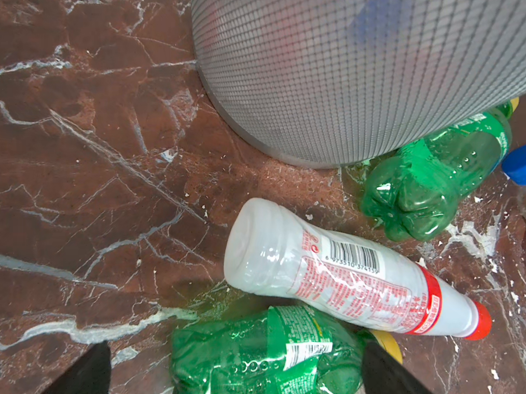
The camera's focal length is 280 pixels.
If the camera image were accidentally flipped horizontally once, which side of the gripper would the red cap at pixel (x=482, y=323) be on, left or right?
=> left
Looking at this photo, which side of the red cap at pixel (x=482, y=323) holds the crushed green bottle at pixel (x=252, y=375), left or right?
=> left
